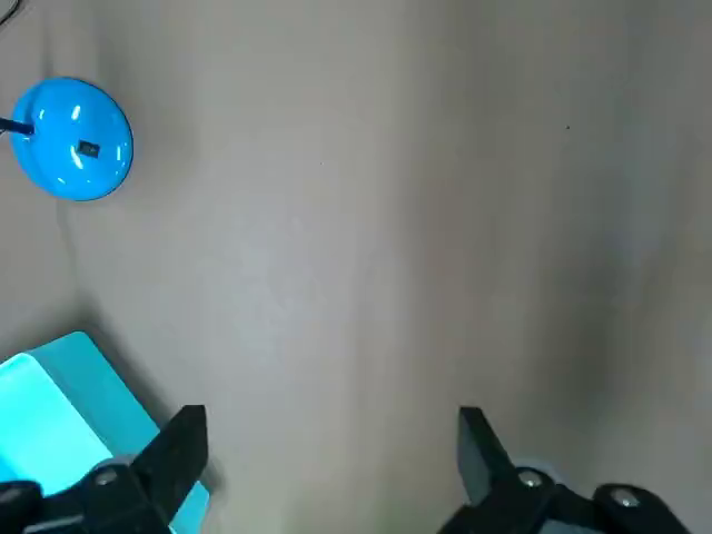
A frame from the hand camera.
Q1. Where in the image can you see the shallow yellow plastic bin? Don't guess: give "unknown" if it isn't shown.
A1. unknown

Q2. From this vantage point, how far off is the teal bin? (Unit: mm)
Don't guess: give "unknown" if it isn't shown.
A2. I'd estimate 593 millimetres.

